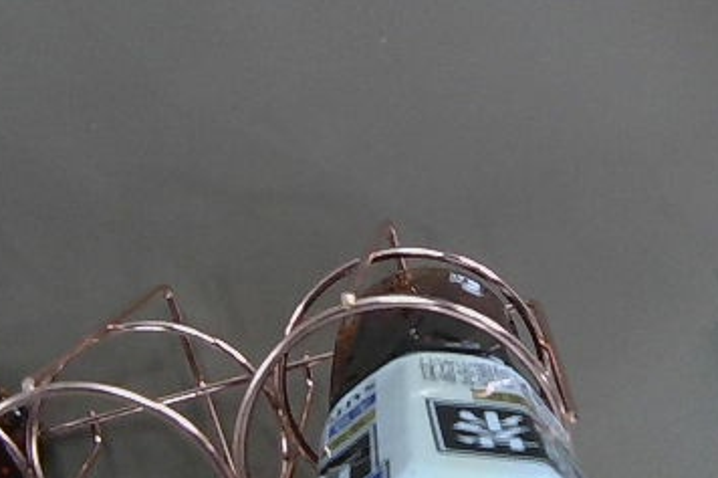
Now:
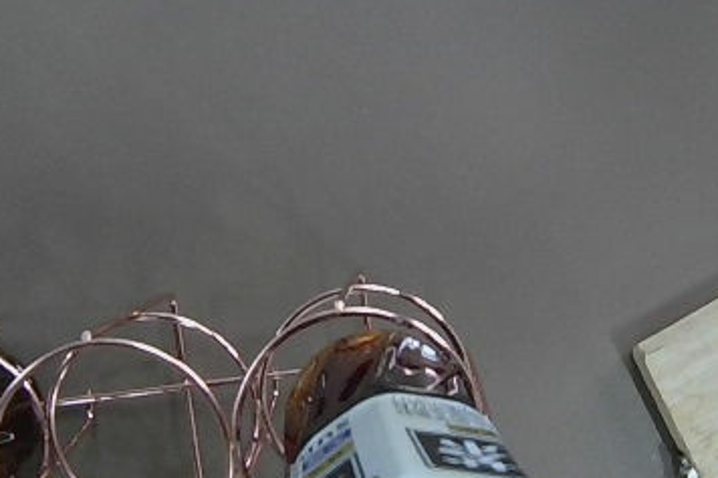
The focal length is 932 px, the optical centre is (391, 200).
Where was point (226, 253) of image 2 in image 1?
[234, 230]
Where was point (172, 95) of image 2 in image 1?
[139, 44]
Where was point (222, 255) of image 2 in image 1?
[229, 233]
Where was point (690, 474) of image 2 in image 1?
out of view
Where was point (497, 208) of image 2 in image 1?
[561, 137]
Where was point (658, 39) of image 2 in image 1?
out of view
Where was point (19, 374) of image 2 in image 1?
out of view
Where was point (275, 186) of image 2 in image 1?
[282, 142]
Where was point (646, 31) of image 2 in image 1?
out of view
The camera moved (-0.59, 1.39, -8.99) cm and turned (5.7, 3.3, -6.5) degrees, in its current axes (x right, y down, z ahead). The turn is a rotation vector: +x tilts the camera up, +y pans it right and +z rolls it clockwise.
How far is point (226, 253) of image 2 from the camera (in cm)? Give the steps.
Match in image 1: (234, 230)
Lens distortion: small
With the camera's turn undone = (234, 230) rotated by (-5.7, -3.3, 6.5) degrees = (169, 303)
Disparity in x = 169 - 226 = -57 px
Pixels from centre = 169 - 391 = -222 px
Depth = (focal length · move right - pixels from centre · move ahead) / disparity = (932 · (-0.59) - (-222) · (-8.99)) / (-57) = (-549.88 - 1995.78) / (-57) = -2545.66 / (-57) = 44.7 cm
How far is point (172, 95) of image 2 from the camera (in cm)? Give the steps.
Match in image 1: (139, 44)
Lens distortion: small
With the camera's turn undone = (139, 44) rotated by (-5.7, -3.3, 6.5) degrees = (99, 106)
Disparity in x = 99 - 172 = -73 px
Pixels from centre = 99 - 391 = -292 px
Depth = (focal length · move right - pixels from centre · move ahead) / disparity = (932 · (-0.59) - (-292) · (-8.99)) / (-73) = (-549.88 - 2625.08) / (-73) = -3174.96 / (-73) = 43.5 cm
